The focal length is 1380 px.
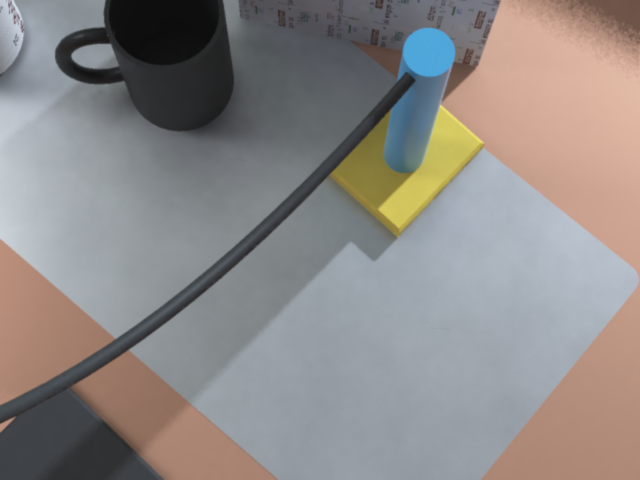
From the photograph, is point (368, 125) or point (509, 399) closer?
point (368, 125)

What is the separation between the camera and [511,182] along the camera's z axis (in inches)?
35.37

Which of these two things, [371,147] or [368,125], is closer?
[368,125]

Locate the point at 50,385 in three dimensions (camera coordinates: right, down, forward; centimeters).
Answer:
(-11.4, 6.2, 58.7)

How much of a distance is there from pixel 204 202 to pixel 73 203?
0.084 m

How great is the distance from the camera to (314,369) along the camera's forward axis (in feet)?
2.851

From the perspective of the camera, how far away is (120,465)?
0.839 metres

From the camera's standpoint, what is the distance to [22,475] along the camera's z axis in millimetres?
837

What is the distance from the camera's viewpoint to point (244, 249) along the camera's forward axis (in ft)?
2.279

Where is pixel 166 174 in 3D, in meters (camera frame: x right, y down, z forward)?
(-0.099, -0.042, 0.897)

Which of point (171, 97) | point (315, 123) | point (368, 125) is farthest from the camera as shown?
point (315, 123)

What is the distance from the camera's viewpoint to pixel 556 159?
35.53 inches

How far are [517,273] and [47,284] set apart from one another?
0.300m

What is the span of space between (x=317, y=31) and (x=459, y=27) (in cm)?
10.5

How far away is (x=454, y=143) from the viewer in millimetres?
888

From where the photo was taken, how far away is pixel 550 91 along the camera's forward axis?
2.996 feet

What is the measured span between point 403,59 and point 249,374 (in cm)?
25.1
